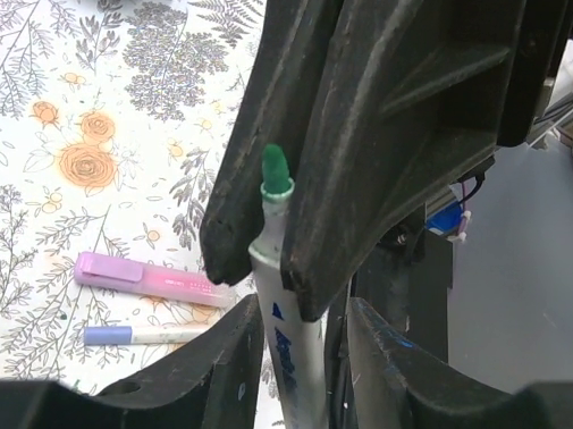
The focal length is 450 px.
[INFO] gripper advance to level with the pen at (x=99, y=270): 10.7 cm
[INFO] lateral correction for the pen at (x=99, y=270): Left
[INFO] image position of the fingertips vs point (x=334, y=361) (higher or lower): Higher
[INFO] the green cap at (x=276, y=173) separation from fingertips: 8.3 cm
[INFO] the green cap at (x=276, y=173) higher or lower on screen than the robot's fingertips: Higher
